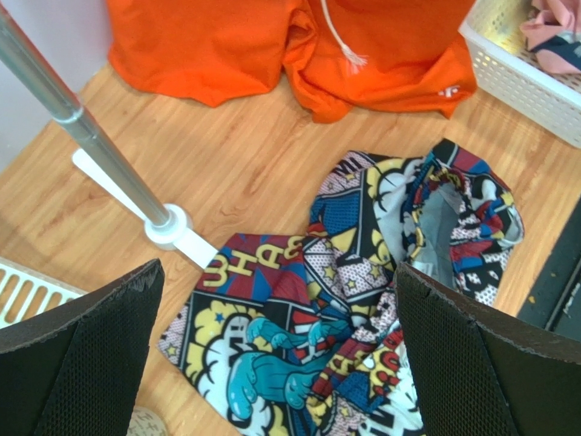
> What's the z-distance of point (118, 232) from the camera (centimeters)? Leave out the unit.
53.4
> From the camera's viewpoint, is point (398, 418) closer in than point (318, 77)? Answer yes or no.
Yes
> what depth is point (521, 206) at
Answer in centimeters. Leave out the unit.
50.4
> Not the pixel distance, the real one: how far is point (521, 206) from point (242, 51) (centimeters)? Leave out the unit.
43.2
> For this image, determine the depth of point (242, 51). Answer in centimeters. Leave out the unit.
56.7
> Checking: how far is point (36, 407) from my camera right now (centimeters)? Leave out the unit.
7.0
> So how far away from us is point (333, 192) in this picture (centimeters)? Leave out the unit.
49.4
